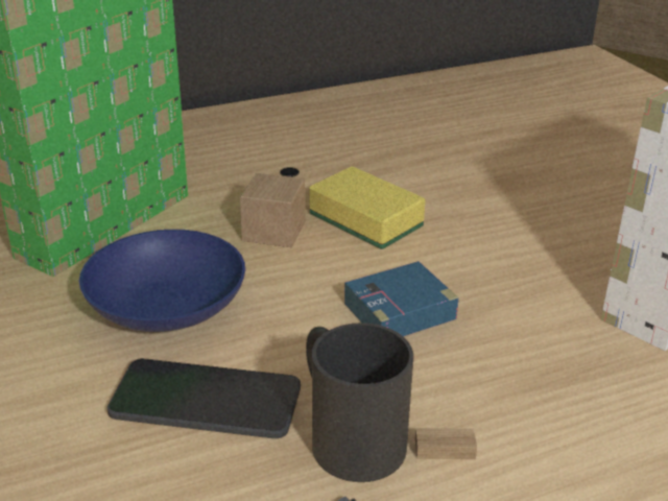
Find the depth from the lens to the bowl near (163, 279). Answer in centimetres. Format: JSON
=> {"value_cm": 88.3}
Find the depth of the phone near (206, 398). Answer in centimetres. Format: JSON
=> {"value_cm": 73.5}
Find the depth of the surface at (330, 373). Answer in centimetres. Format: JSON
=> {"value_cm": 69.5}
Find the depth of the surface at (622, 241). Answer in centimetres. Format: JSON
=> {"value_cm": 79.4}
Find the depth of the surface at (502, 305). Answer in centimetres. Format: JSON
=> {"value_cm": 86.1}
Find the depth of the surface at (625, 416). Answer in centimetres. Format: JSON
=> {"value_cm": 73.5}
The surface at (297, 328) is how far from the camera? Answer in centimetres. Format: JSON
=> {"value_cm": 82.7}
